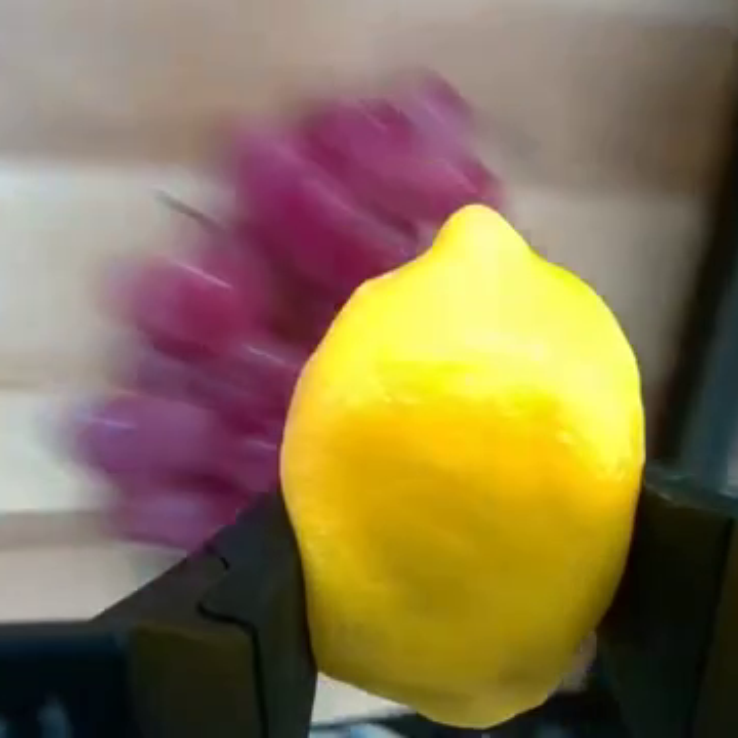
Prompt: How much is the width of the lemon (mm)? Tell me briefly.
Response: 43 mm or so.

